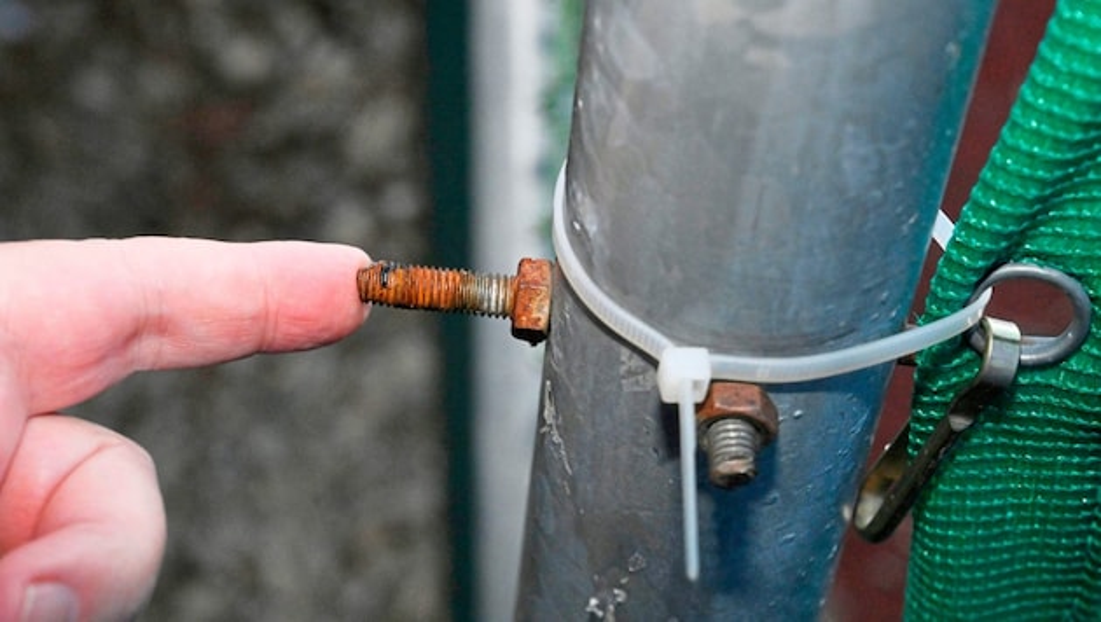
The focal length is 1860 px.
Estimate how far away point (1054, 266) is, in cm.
29.5
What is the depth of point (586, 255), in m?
0.27
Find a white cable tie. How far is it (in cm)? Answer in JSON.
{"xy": [759, 364], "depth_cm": 26.4}
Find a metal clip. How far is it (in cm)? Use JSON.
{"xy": [939, 444], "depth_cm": 31.0}
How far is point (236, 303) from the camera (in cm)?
33.2
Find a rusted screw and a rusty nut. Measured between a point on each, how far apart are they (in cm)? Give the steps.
Rusted screw: at (467, 292), depth ≈ 30.9 cm
Rusty nut: at (532, 299), depth ≈ 29.9 cm
Gap across the image ≈ 1.1 cm
Depth gap = 30.9 − 29.9 = 1.0 cm
Total distance = √(gap across the image² + depth gap²) = √(1.1² + 1.0²) = 1.5 cm
